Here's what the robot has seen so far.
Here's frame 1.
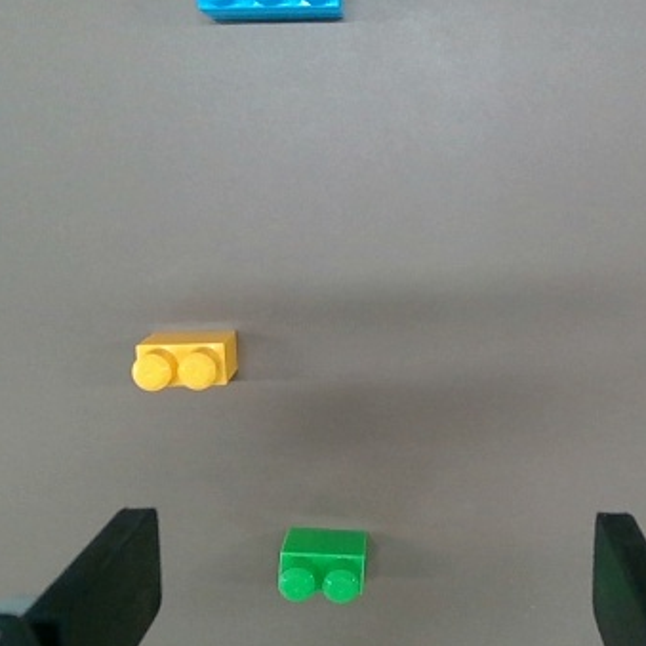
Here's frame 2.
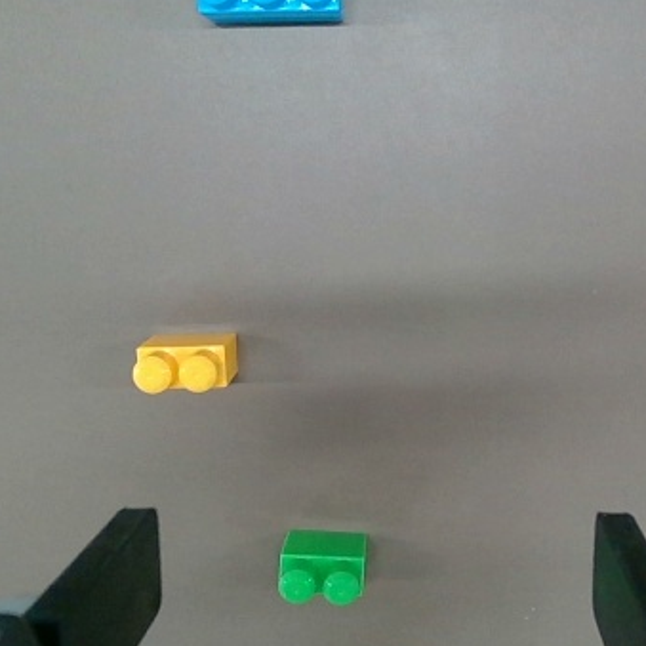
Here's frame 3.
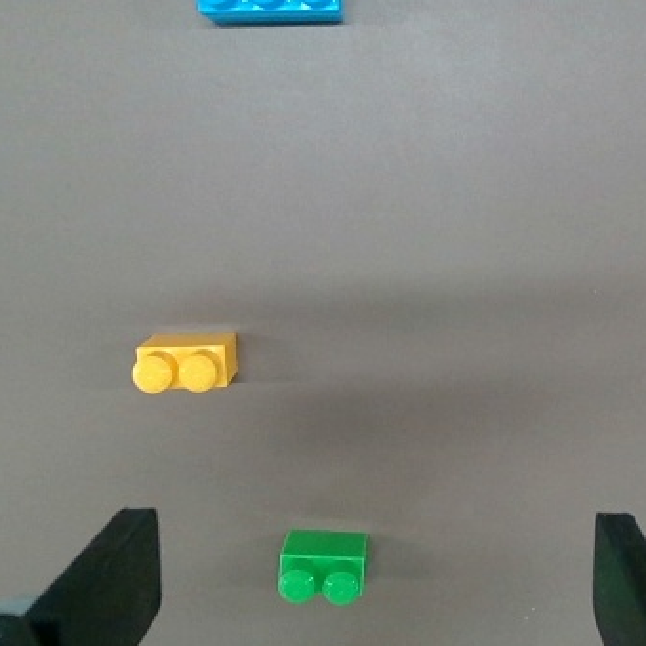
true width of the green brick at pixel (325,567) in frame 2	6.5 cm
